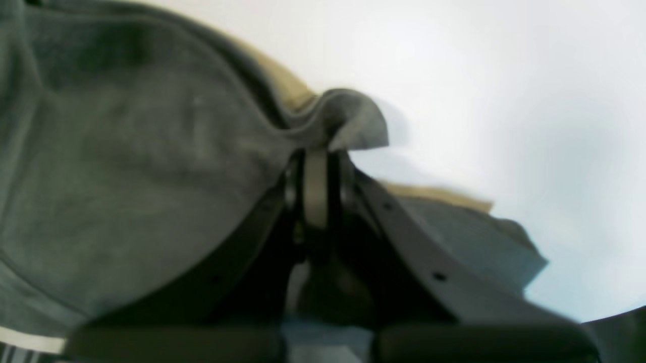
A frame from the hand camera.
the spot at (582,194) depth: 14 cm
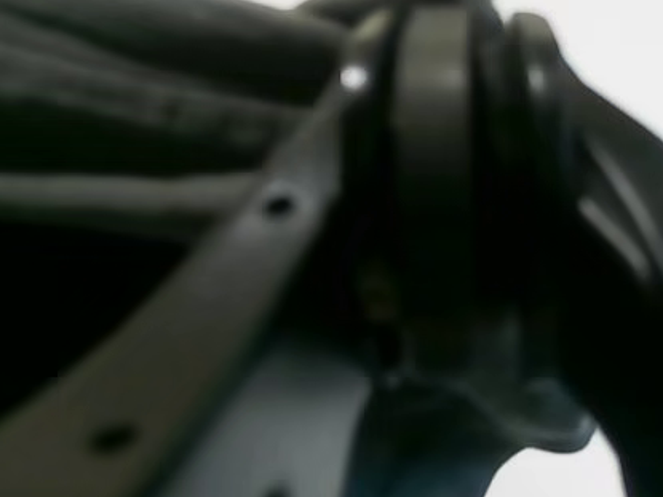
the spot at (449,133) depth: 9 cm
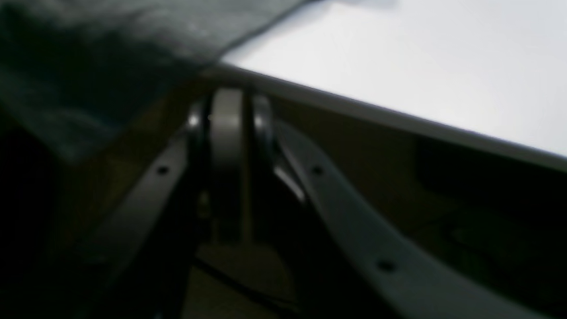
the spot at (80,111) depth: 9 cm
